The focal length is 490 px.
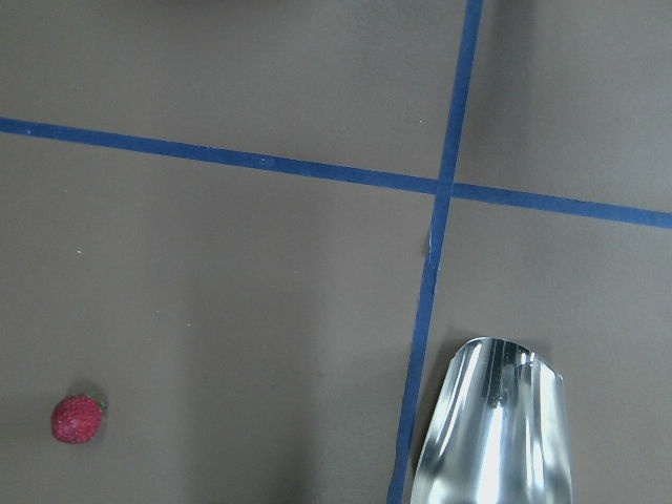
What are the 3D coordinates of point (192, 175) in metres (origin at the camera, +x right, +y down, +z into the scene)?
(-0.099, -0.051, 0.332)

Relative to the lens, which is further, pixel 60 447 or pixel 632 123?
pixel 60 447

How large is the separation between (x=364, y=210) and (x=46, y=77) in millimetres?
237

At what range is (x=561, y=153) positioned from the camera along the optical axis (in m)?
0.322

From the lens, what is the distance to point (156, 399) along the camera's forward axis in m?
0.338

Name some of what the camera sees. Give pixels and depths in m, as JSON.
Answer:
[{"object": "metal scoop", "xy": [495, 419], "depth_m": 0.319}]

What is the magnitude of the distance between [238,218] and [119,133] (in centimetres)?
10.1

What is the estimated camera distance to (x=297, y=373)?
0.334 meters

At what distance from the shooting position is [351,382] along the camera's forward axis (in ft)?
1.092

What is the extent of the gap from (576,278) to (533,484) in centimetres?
13.8

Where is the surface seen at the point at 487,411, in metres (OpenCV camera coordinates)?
(0.099, 0.106, 0.319)

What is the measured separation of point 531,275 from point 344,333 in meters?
0.132

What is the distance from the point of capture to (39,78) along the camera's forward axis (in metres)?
0.333

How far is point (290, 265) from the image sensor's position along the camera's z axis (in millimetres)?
332

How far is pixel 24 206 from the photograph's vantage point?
0.336 m

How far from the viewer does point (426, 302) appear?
1.080 feet
